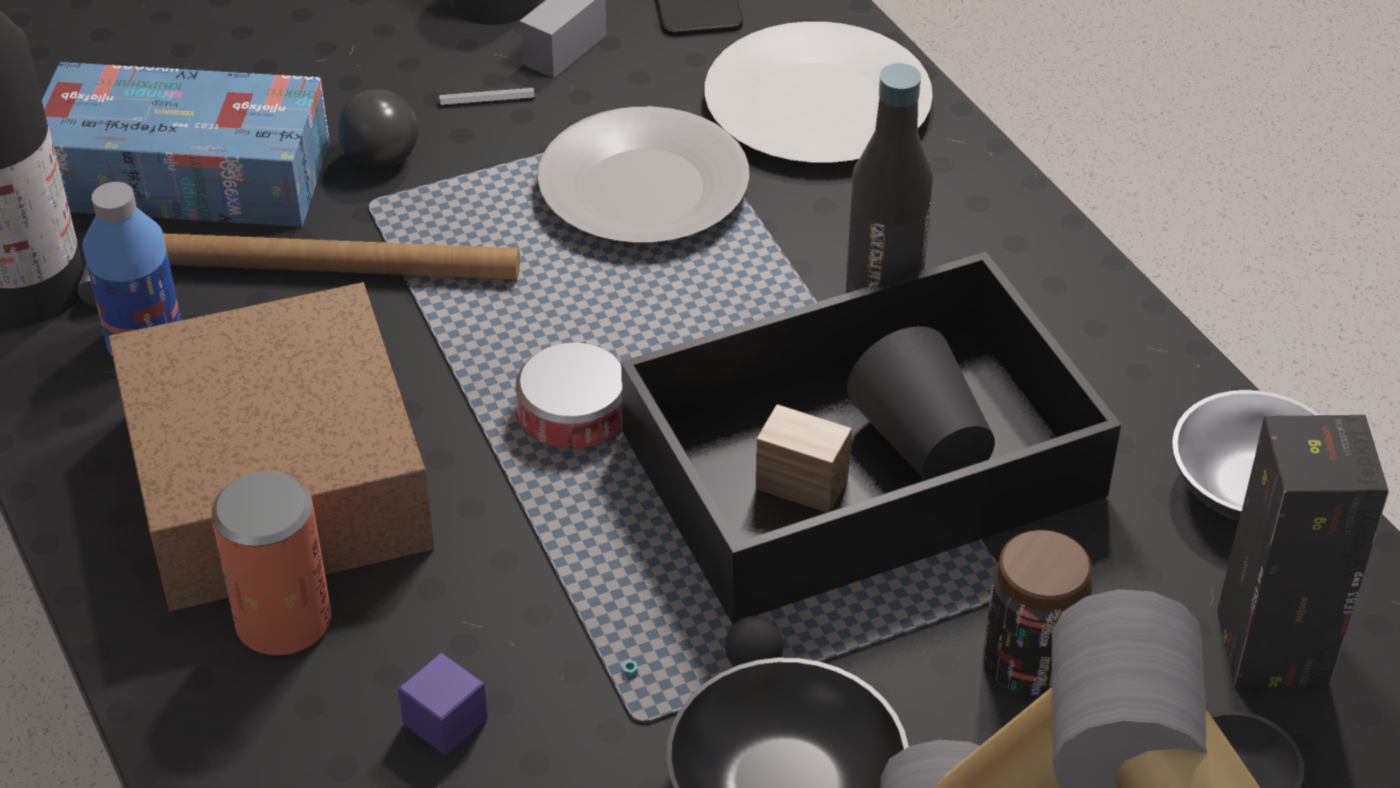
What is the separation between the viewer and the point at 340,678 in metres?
1.61

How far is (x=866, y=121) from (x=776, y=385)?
1.110 ft

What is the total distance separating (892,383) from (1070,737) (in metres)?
0.56

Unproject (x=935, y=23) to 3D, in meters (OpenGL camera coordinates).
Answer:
(0.343, 0.539, -3.451)

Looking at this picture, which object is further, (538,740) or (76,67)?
(76,67)

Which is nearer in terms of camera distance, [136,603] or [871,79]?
[136,603]

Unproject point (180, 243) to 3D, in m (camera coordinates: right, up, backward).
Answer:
(-0.413, 0.120, -1.885)

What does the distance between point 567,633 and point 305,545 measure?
0.643ft

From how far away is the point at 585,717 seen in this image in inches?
62.55

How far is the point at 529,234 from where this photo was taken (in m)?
1.93

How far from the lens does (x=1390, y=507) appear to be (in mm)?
2780

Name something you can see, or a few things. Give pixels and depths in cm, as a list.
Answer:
- ball (753, 641): 158.4 cm
- can (570, 396): 175.0 cm

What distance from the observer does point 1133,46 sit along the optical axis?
11.194ft

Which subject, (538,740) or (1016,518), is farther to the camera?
(1016,518)

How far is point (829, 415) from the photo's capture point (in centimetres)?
178.1

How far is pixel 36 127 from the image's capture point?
1758 mm

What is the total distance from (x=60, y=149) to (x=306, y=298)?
29.5 cm

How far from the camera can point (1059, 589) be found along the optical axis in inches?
60.31
